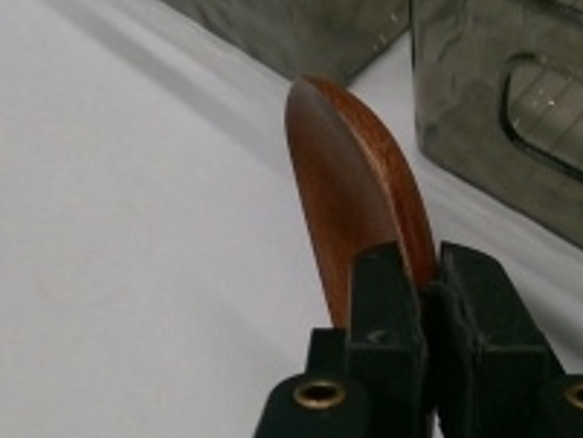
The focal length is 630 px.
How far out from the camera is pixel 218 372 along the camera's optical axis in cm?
17.6

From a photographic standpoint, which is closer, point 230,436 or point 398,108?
point 230,436

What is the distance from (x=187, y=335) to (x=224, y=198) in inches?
1.86

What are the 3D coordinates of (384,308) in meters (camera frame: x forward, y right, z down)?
(0.080, 0.012, 0.012)

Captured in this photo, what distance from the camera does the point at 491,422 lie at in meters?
0.069

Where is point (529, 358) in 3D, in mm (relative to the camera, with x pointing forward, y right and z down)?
(68, 27, 16)

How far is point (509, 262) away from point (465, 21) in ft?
0.232

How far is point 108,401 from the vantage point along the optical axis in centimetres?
17.9

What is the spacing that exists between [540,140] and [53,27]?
20.0 cm

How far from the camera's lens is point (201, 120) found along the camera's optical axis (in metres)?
0.229

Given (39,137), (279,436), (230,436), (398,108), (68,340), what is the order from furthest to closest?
(39,137)
(398,108)
(68,340)
(230,436)
(279,436)

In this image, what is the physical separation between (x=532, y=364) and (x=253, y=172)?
0.152 m

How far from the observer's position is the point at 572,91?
20.8 centimetres

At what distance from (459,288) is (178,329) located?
0.387 feet

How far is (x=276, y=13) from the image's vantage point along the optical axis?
20.6cm

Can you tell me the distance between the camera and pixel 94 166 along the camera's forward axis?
0.228 meters

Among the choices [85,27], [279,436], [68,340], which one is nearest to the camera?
[279,436]

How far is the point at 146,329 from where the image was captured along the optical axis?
189 millimetres

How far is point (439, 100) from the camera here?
176mm

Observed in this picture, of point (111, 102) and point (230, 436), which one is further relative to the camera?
point (111, 102)

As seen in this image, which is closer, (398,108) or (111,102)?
(398,108)

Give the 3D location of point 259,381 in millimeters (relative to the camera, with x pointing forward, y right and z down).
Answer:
(172, -8, 44)

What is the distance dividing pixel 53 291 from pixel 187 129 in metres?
0.070
